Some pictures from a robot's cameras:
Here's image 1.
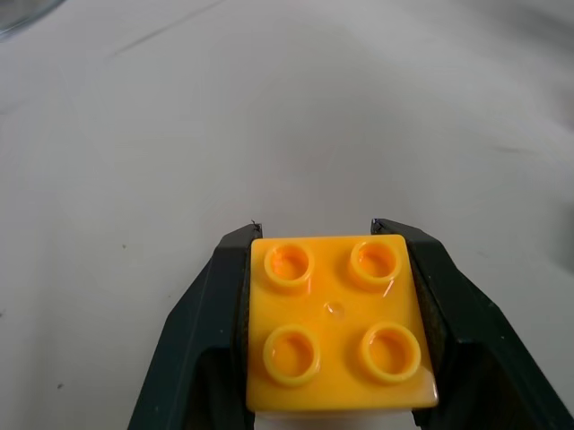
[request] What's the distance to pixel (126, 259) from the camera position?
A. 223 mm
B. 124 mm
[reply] B
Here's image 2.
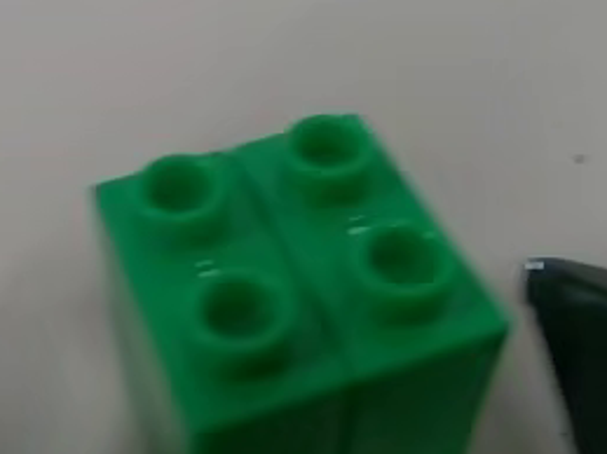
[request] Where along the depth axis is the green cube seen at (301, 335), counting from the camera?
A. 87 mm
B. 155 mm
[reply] A
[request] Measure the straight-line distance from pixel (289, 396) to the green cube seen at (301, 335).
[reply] 7 mm
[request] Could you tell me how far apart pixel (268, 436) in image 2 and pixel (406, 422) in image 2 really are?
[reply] 16 mm
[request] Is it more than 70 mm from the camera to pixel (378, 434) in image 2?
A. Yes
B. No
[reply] A
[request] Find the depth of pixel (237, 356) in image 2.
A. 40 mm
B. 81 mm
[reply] B
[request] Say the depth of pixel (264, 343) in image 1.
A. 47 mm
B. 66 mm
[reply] B
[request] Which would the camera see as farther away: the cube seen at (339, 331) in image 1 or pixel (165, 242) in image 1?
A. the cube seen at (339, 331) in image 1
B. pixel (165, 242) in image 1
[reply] B
